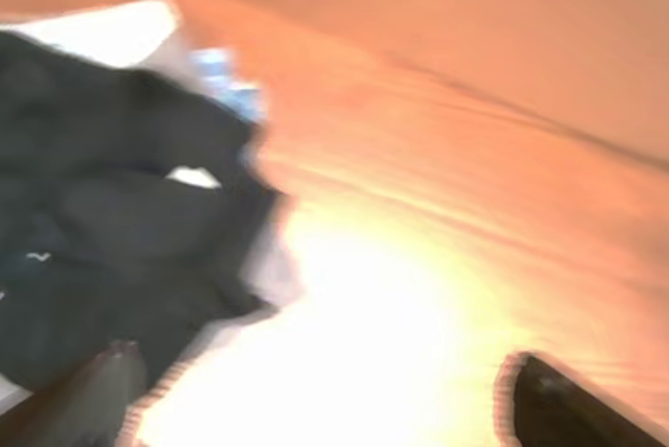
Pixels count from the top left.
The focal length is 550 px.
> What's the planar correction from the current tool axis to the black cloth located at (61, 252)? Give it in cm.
Move the gripper 16 centimetres to the left and 12 centimetres down.
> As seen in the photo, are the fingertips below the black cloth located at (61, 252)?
Yes.
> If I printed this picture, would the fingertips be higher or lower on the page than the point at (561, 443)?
In the picture, the fingertips appear higher than the point at (561, 443).
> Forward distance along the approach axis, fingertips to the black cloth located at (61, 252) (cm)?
Something like 21 centimetres.
